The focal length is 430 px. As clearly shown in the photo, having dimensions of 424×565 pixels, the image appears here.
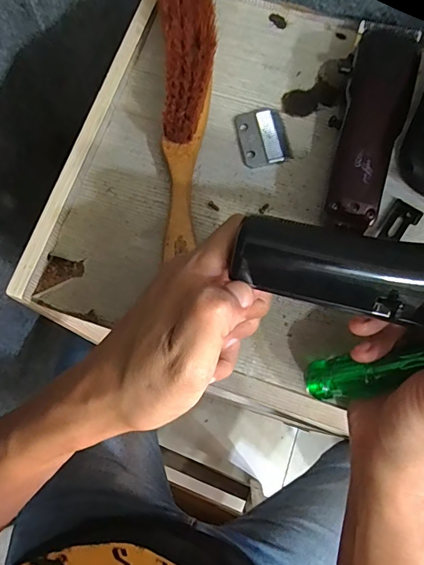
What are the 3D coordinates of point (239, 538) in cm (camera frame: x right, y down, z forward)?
(3.7, 33.8, 54.7)

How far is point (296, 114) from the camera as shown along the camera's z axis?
1.133 ft

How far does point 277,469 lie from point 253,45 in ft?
3.336

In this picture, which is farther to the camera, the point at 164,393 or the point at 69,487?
the point at 69,487

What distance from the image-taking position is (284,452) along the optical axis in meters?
1.113

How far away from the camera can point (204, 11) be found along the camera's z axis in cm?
33.2

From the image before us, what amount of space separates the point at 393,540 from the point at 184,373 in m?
0.165

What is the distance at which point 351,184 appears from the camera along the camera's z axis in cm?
28.6

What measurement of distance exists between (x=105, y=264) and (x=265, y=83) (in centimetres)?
19.5

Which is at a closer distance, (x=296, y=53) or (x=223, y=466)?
(x=296, y=53)

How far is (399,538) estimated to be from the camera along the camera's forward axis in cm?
23.7

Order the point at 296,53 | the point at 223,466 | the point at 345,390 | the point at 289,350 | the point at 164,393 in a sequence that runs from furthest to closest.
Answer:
1. the point at 223,466
2. the point at 296,53
3. the point at 289,350
4. the point at 345,390
5. the point at 164,393

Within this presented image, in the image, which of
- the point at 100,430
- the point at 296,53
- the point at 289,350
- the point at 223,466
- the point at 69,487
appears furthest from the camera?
the point at 223,466

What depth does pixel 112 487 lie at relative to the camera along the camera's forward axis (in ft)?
1.782

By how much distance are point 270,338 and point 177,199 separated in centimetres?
12.0

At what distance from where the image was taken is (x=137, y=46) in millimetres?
360

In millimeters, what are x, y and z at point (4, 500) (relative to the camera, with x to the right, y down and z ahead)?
(-139, 146, 276)

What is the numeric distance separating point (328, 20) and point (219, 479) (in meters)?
0.912

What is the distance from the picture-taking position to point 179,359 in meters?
0.194

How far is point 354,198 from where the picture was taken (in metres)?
0.285

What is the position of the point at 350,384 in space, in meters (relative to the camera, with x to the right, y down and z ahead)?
(0.083, 0.061, 0.254)

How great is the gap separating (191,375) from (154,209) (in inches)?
6.58

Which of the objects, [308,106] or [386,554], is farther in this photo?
[308,106]
